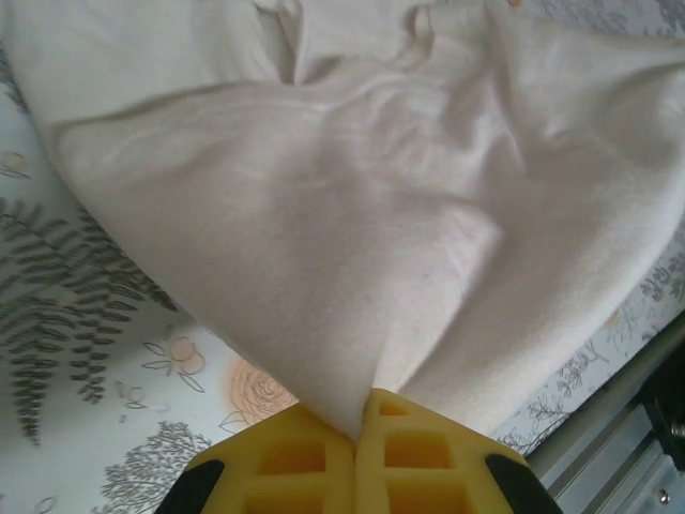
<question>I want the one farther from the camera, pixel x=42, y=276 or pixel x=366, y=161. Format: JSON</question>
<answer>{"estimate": "pixel x=366, y=161"}</answer>
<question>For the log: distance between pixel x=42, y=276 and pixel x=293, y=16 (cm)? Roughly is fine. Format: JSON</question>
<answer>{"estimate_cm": 17}</answer>
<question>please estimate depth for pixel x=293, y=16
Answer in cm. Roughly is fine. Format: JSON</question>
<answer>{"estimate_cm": 22}</answer>
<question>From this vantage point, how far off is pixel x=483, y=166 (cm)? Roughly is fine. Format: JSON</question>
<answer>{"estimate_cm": 24}</answer>
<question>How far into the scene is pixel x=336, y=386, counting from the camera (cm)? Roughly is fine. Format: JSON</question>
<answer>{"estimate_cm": 9}</answer>
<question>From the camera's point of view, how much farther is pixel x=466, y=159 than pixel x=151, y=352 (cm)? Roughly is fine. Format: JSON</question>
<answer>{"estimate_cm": 6}</answer>
